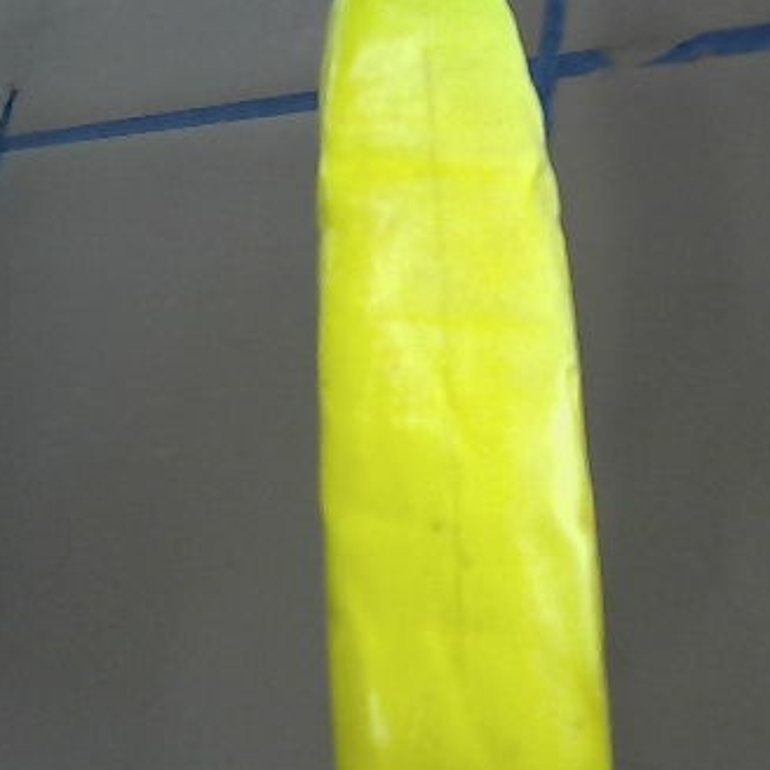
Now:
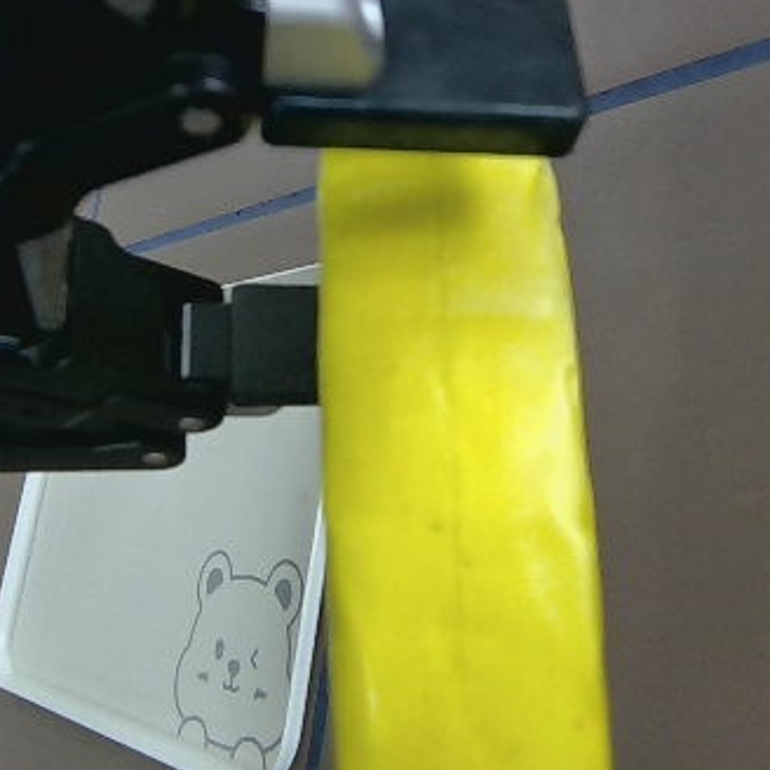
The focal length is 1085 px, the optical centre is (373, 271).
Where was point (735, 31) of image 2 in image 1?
[215, 91]
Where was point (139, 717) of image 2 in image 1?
out of view
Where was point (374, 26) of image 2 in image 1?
moved
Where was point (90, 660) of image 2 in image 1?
out of view
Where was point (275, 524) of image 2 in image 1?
out of view
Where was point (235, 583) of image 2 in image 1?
out of view
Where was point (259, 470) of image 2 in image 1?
out of view
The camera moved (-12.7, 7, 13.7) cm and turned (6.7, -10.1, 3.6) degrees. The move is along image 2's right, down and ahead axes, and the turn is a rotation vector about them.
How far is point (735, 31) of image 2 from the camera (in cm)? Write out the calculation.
Match in image 1: (215, 91)
Lens distortion: small
Without the rotation = (215, 91) rotated by (-6.7, 10.1, -3.6) degrees = (401, 225)
Parallax in x = 401 − 735 = -334 px
Pixels from centre = 401 − 373 = 28 px
Depth = (focal length × move right − pixels from centre × move ahead) ÷ parallax = (1085 × (-12.7) − 28 × 13.7) ÷ (-334) = (-13779.5 − 383.6) ÷ (-334) = -14163.1 ÷ (-334) = 42.4 cm
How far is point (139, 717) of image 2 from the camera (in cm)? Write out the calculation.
Match in image 1: out of view, so can't triangulate
Estimated depth ≈ 61.7 cm
